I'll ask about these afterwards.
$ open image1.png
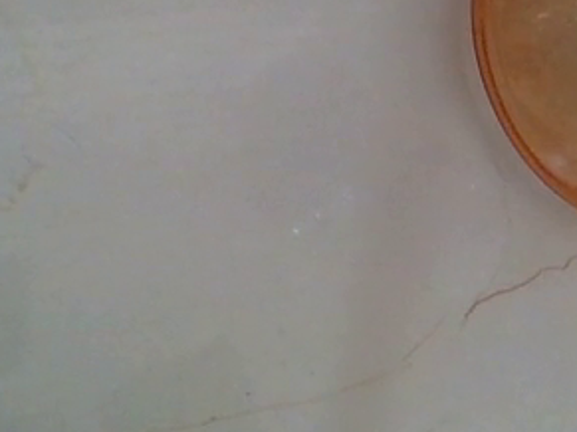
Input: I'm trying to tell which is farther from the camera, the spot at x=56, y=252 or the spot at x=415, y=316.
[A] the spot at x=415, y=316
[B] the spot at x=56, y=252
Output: A
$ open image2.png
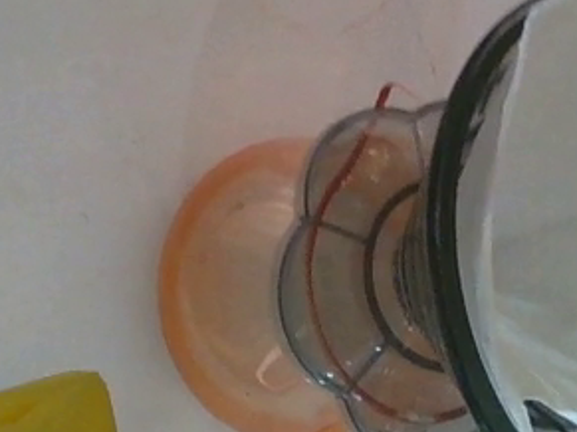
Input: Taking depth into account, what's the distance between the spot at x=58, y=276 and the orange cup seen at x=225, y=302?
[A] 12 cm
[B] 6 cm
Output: B
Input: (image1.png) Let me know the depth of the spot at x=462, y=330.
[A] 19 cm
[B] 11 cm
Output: A
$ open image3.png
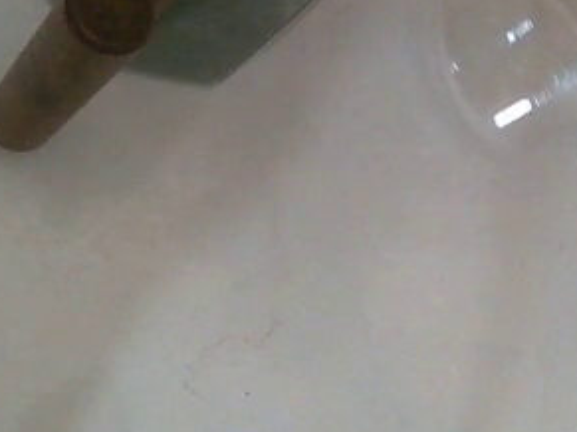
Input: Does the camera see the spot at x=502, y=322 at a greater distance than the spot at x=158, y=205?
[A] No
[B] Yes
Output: B
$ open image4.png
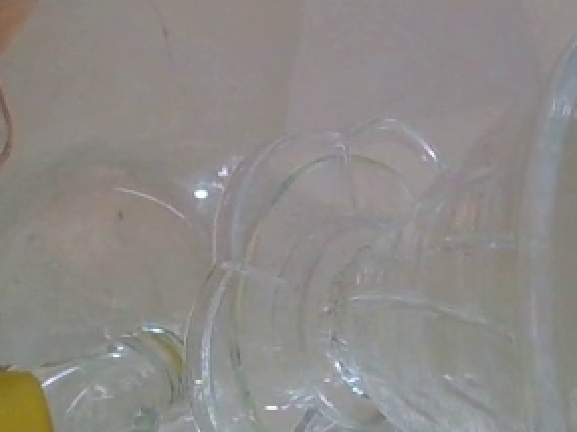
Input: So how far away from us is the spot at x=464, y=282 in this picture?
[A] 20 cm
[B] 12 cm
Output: B
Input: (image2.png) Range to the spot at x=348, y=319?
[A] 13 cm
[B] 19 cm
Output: B
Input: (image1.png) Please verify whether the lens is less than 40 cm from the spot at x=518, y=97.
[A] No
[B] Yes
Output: B
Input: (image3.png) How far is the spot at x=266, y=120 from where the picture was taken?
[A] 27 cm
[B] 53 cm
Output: A
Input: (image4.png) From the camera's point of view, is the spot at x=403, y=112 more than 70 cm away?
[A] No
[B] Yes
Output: A
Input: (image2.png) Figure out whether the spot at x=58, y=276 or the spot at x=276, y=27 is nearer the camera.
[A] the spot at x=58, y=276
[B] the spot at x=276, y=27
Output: A
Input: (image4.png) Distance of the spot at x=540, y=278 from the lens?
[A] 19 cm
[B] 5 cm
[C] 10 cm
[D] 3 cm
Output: C
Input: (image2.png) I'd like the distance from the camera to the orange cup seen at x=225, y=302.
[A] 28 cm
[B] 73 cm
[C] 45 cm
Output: A
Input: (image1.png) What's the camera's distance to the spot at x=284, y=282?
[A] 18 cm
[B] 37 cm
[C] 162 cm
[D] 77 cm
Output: A
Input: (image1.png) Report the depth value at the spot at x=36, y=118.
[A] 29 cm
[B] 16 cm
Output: B
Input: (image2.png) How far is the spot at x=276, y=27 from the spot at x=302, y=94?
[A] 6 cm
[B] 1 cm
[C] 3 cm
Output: C
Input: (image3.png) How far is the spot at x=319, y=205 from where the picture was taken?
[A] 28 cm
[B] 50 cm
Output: A
